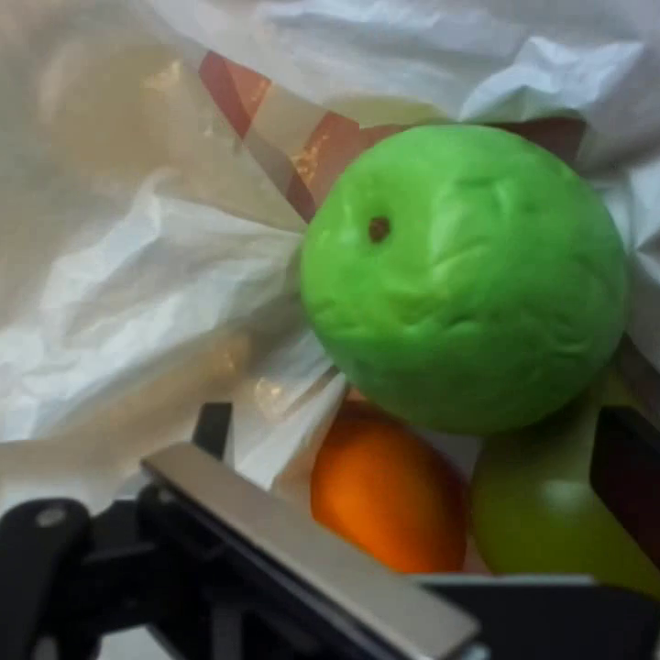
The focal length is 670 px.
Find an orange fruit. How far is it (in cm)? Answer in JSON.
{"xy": [387, 494], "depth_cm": 19.9}
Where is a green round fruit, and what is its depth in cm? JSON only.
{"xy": [465, 283], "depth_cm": 13.8}
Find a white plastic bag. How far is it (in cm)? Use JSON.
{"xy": [65, 302], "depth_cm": 19.0}
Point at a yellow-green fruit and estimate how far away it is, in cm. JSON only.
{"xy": [552, 513], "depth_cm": 17.2}
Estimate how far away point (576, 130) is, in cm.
17.6
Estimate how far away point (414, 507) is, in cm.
19.9
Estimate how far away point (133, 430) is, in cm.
21.0
